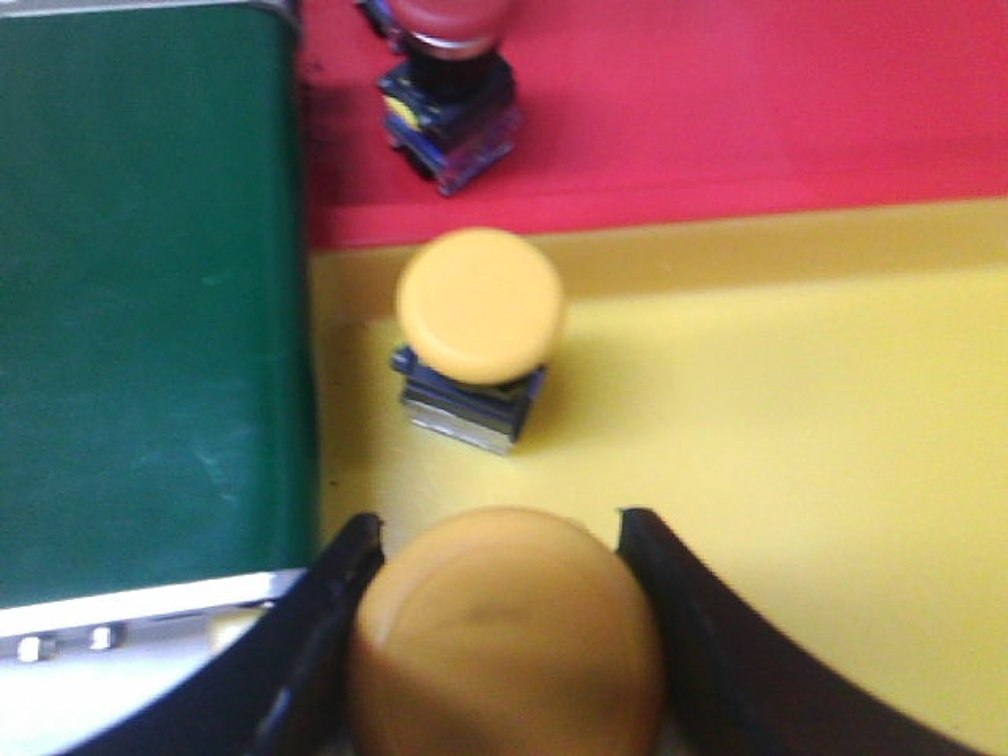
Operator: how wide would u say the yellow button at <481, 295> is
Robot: 3.8 cm.
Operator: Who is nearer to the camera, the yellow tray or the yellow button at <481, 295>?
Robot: The yellow button.
